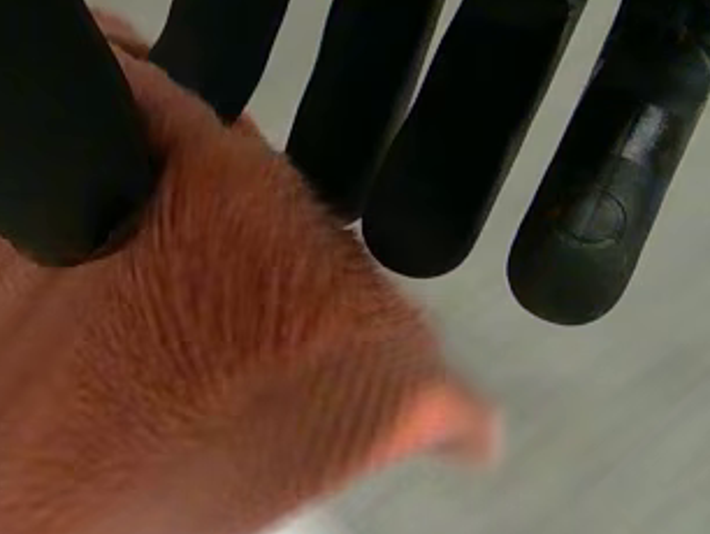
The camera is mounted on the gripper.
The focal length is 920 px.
- range the surface at (674, 525) to the surface at (513, 514): 9 cm
- the surface at (138, 17) depth: 62 cm
- the surface at (537, 525) z distance from camera: 58 cm
- the surface at (669, 242) depth value: 55 cm
- the surface at (513, 514) z-depth: 59 cm
- the surface at (674, 525) distance from lens: 56 cm
- the surface at (138, 17) to the surface at (486, 356) straight line: 32 cm
- depth of the surface at (274, 98): 60 cm
